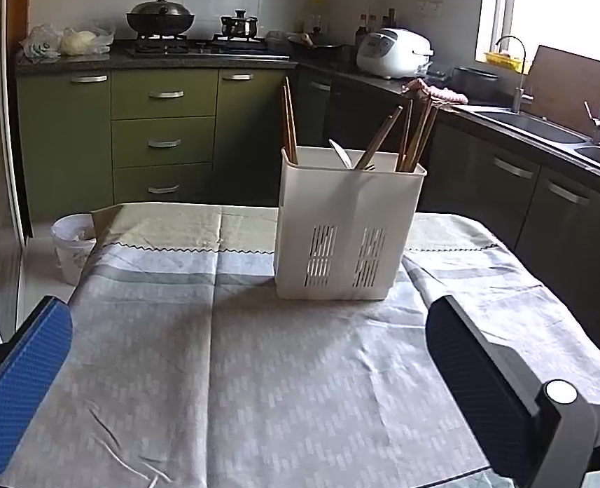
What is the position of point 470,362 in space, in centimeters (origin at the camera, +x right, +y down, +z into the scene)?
(4.0, 2.8, 9.3)

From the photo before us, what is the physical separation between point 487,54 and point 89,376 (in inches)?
73.54

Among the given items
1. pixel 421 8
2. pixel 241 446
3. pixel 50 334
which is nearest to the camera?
pixel 50 334

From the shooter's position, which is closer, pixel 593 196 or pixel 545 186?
pixel 593 196

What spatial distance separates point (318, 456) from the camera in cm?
30.6

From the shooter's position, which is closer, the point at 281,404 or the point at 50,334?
the point at 50,334

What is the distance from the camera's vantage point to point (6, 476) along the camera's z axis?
0.22 meters

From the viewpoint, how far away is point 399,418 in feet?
1.13

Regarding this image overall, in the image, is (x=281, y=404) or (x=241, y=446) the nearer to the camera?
(x=241, y=446)

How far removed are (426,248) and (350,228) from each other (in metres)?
0.23

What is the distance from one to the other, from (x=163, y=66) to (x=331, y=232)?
4.864 feet

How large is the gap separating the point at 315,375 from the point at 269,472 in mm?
111

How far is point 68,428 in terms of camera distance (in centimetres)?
27.9

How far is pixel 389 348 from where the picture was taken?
1.392ft

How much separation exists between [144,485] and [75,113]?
5.380 ft

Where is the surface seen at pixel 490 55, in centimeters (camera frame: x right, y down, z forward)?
(84.6, -76.8, 160.2)

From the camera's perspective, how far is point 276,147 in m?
2.07

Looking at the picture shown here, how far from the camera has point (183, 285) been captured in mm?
469

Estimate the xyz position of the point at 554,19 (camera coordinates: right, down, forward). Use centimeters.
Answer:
(109.4, -86.1, 137.7)

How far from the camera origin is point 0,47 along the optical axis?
3.602 feet

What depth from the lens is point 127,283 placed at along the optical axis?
1.496 feet

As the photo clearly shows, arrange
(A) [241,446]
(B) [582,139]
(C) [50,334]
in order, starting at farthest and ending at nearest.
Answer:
(B) [582,139] → (A) [241,446] → (C) [50,334]
